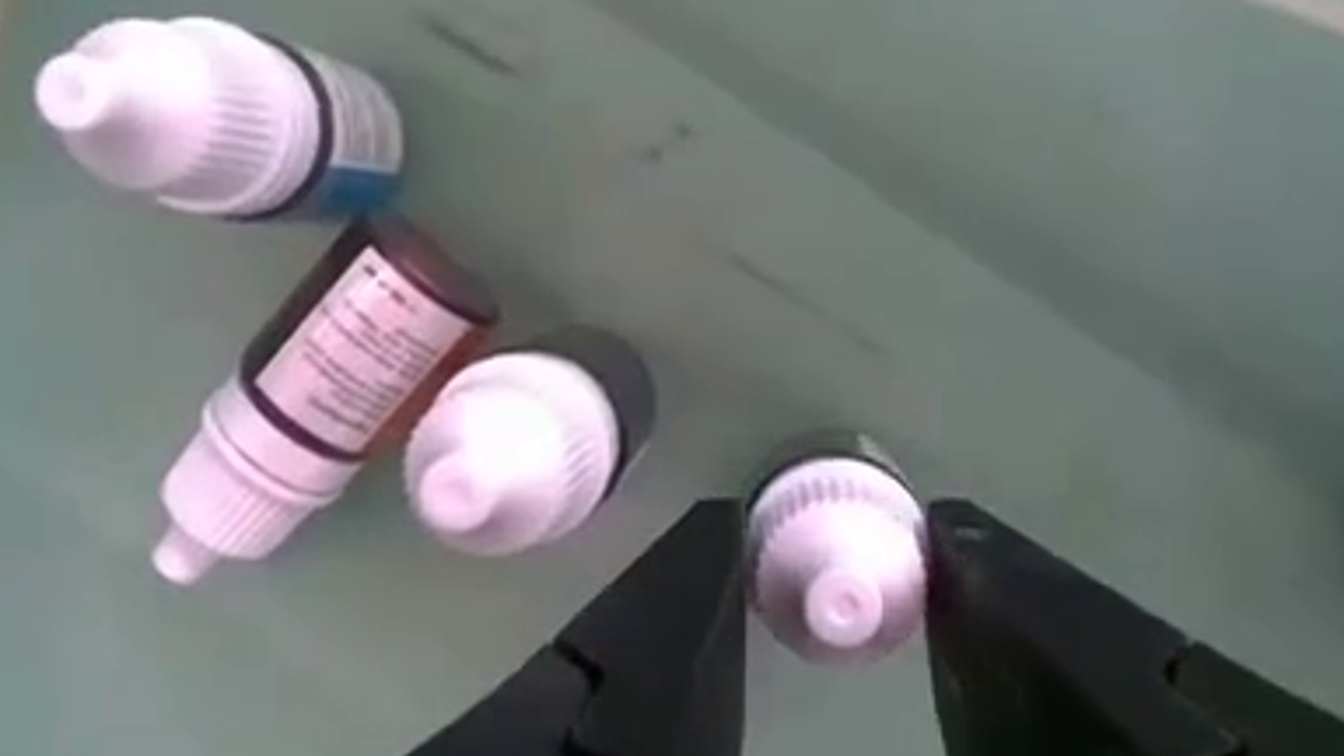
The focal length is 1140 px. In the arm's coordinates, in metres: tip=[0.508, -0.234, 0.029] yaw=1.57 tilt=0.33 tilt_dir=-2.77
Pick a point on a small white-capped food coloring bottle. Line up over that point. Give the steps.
Small white-capped food coloring bottle: pixel (831, 547)
Where the gripper would land: (835, 543)
Offset right in the picture: about 0.000 m
Offset up in the picture: about 0.002 m
Picture right, in the arm's axes = (cos(yaw), sin(yaw)) = (cos(1.57), sin(1.57)) = (0.001, 1.000)
Picture up, in the arm's axes = (-sin(yaw), cos(yaw)) = (-1.000, 0.001)
Move = offset right * picture right + offset up * picture up = 0.000 * (0.001, 1.000) + 0.002 * (-1.000, 0.001) = (-0.002, 0.000) m
Target = tip + move = (0.508, -0.234) + (-0.002, 0.000) = (0.506, -0.234) m
Length of the move = sqrt((-0.002)^2 + 0.000^2) = 0.002 m
Already lined up (within 0.02 m)? 0.002 < 0.02, so yes
